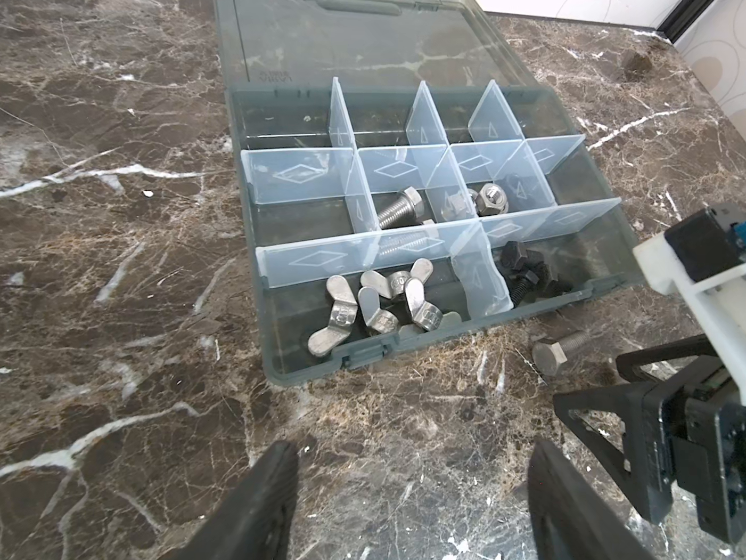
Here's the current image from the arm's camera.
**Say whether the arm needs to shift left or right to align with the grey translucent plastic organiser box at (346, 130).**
Left.

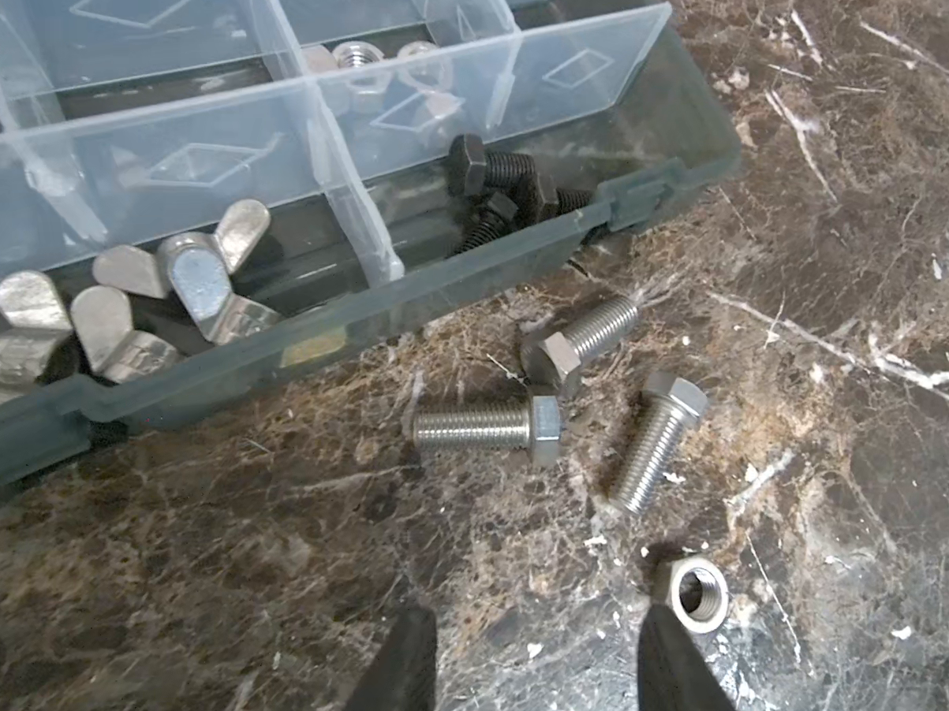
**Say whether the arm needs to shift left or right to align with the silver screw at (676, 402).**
Right.

